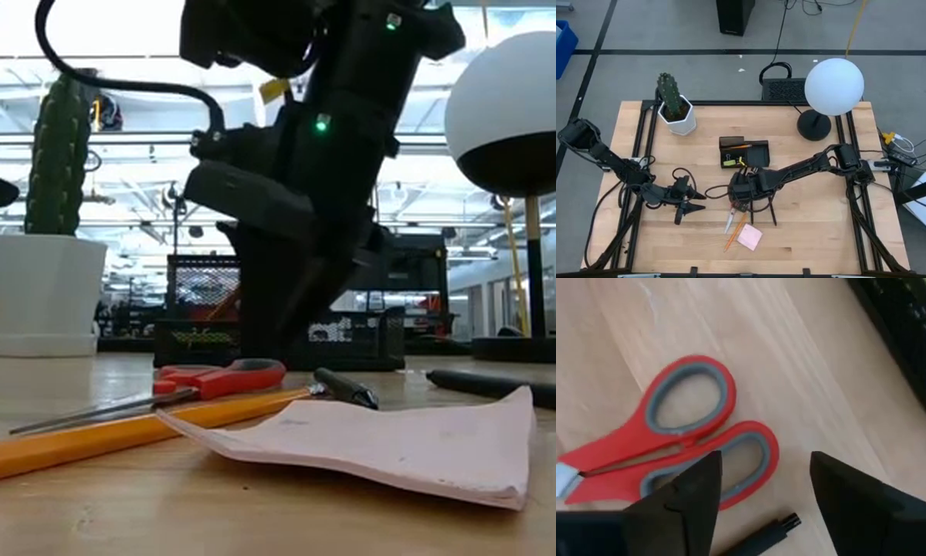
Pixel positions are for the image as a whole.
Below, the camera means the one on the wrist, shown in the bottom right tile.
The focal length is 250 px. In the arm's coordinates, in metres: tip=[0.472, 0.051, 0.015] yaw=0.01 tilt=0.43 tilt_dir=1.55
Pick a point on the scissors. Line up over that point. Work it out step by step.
Scissors: pixel (631, 442)
Going straight down, the gripper lands at: (763, 458)
Gap right in the image: about -0.063 m
Gap up in the image: about 0.008 m
Image right, in the arm's axes = (cos(yaw), sin(yaw)) = (cos(0.01), sin(0.01)) = (1.000, 0.010)
Image up, in the arm's axes = (-sin(yaw), cos(yaw)) = (-0.010, 1.000)
Move = gap right * image right + gap up * image up = -0.063 * (1.000, 0.010) + 0.008 * (-0.010, 1.000) = (-0.063, 0.007) m
Goal = tip + move = (0.472, 0.051) + (-0.063, 0.007) = (0.409, 0.058) m
Distance to move = sqrt((-0.063)^2 + 0.007^2) = 0.063 m
Already lined up (within 0.02 m)? 0.063 >= 0.02, so no
